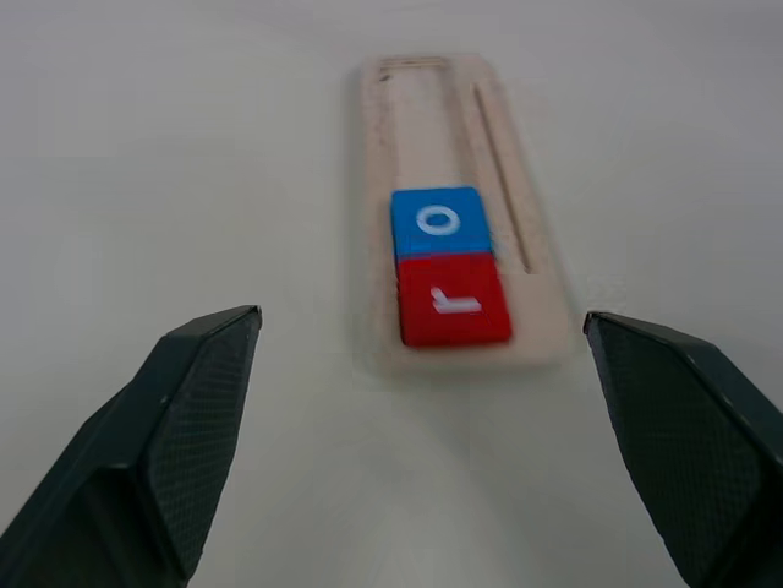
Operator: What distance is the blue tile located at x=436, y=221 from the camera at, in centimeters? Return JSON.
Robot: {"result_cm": 15.5}
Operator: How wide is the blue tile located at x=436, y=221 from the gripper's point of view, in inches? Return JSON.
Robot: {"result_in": 1.2}
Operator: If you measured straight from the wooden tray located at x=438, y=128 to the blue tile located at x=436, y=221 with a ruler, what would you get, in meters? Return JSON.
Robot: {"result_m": 0.065}
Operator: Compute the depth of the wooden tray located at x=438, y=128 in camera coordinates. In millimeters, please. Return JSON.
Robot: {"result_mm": 201}
